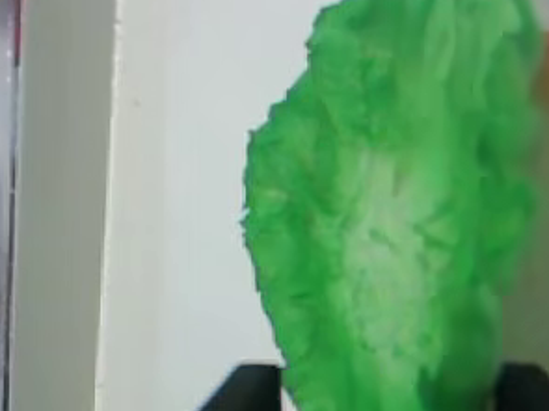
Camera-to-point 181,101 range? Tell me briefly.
Somewhere near 24.8 cm.

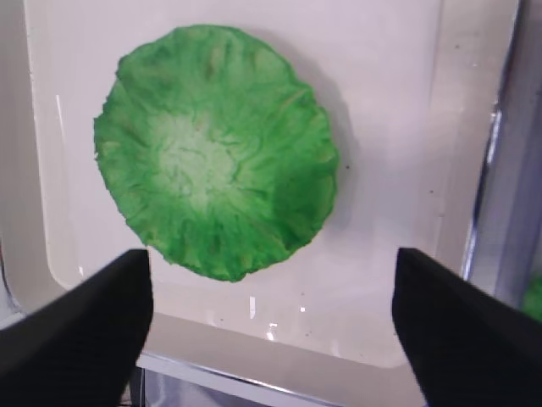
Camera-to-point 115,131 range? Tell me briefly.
Somewhere near 20.7 cm.

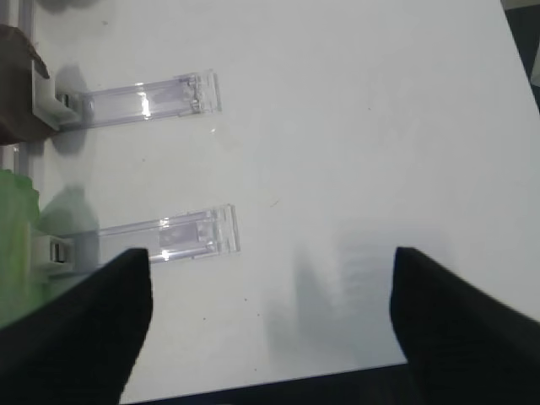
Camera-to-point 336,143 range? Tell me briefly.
Somewhere near 35.1 cm.

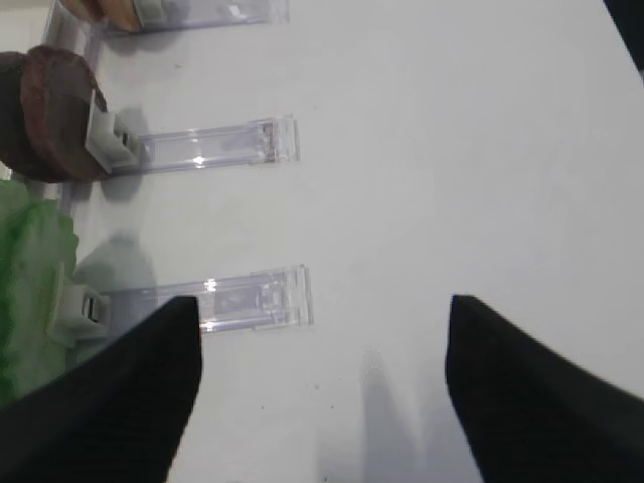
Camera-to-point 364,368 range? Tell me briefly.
Somewhere near 29.7 cm.

